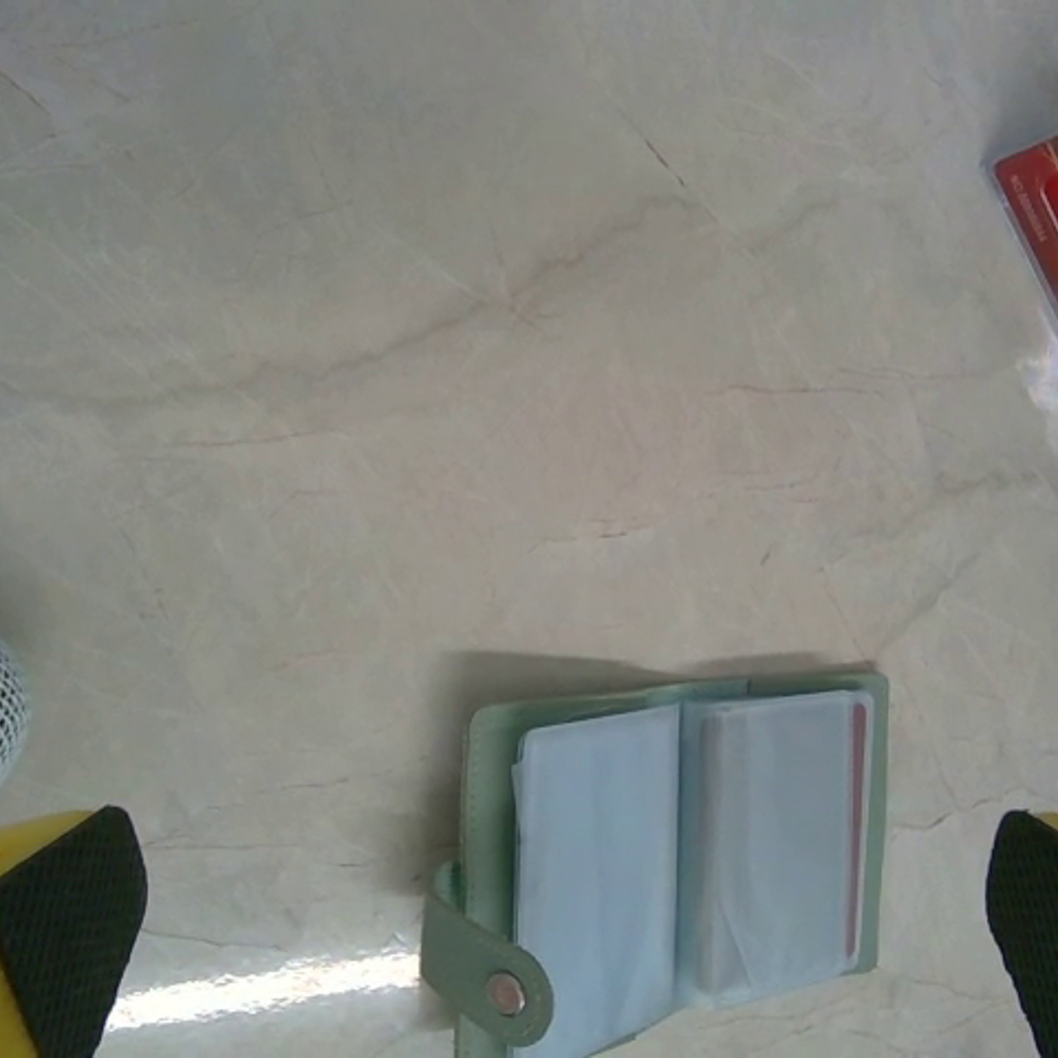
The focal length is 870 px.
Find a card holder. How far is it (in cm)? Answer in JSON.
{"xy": [470, 920], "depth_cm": 21.0}
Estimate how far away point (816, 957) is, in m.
0.28
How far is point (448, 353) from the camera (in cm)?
23.5
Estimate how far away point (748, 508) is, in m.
0.28
